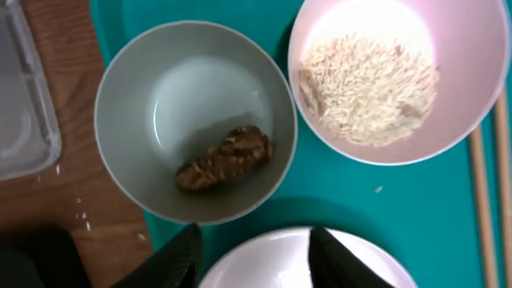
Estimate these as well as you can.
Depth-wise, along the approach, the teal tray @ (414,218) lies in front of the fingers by 8.9 centimeters.
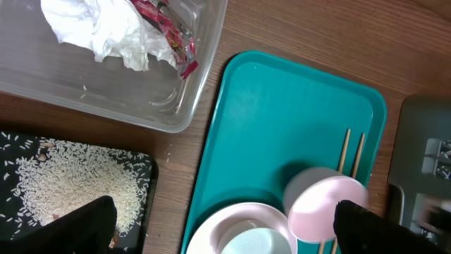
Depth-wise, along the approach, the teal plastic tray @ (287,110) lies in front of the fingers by 27.8 centimeters.
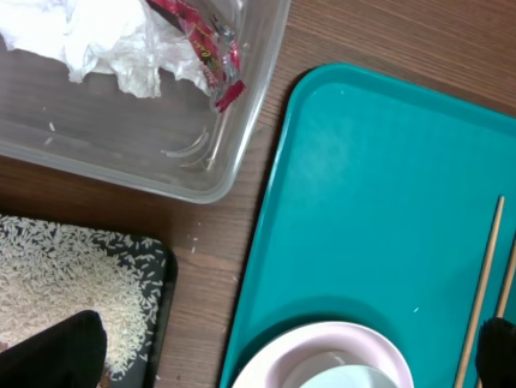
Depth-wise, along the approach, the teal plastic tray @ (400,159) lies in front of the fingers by 28.1 centimeters.
